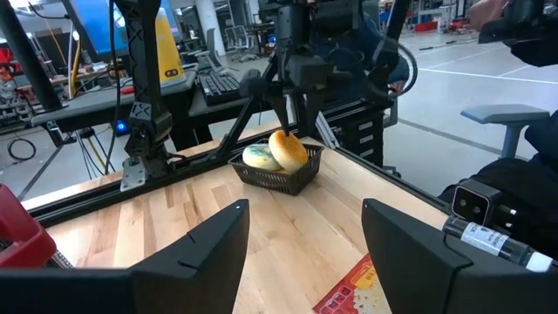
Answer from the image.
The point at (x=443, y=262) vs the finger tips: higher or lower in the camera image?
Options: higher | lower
lower
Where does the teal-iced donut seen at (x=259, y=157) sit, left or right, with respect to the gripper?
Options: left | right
left
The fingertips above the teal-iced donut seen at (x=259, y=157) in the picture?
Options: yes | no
no
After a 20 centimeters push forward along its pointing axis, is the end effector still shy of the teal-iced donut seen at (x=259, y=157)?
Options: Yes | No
Yes
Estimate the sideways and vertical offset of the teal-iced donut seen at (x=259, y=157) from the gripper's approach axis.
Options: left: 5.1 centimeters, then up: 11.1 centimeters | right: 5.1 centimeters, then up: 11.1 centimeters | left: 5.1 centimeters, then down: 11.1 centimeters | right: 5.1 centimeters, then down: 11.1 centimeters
left: 5.1 centimeters, then down: 11.1 centimeters
